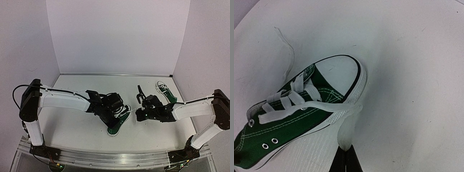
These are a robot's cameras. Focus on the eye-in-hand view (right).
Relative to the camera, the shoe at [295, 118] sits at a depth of 12.6 cm.
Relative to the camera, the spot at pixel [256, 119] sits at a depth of 11.7 cm.
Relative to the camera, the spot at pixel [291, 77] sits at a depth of 21.1 cm.
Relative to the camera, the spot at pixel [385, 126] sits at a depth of 15.9 cm.
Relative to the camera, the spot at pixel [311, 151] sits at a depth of 16.3 cm.
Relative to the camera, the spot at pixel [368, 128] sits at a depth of 16.2 cm.
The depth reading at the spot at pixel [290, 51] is 23.6 cm.
